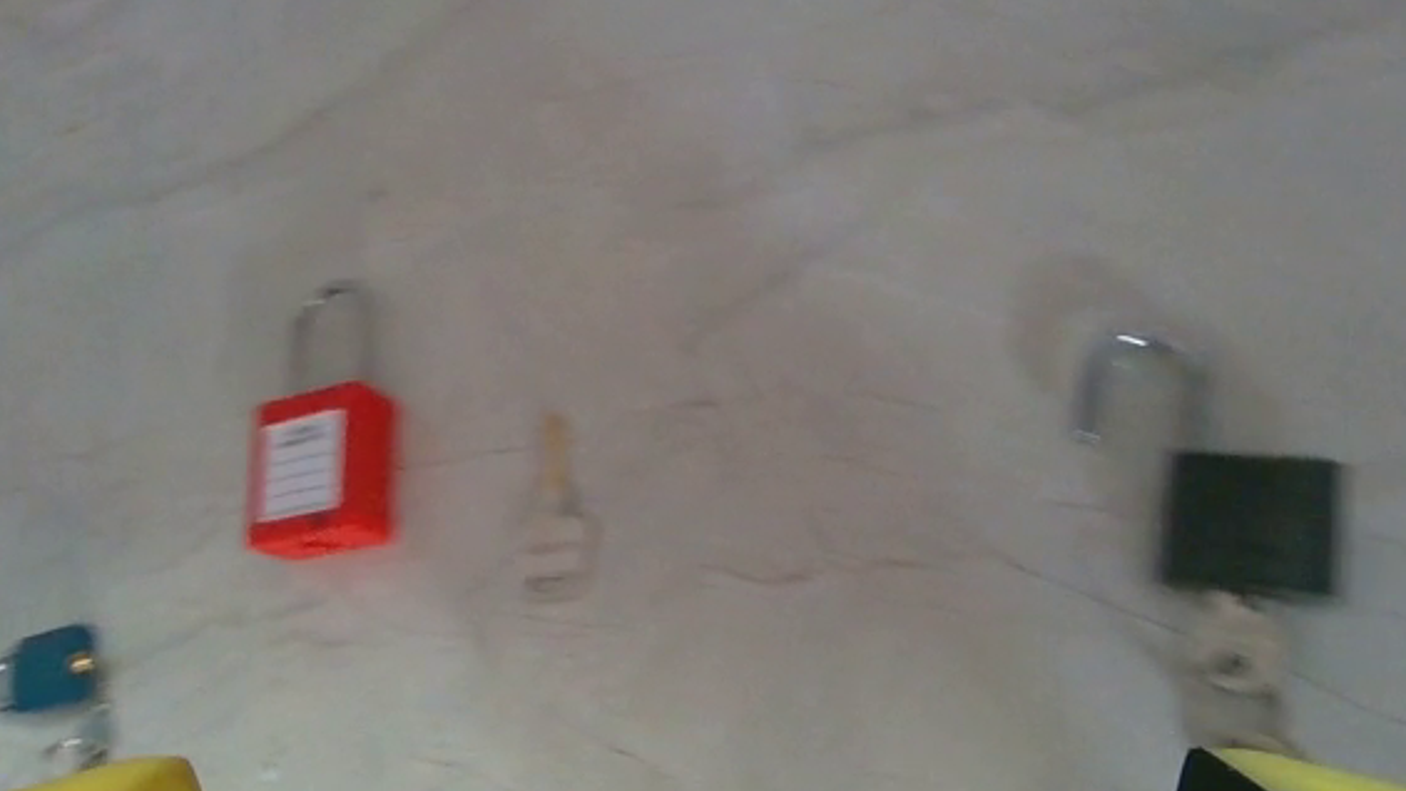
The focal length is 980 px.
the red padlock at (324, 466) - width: 0.041 m
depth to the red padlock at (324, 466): 0.277 m
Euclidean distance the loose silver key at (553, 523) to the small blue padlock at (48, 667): 0.176 m
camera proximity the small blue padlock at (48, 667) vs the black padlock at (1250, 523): the black padlock
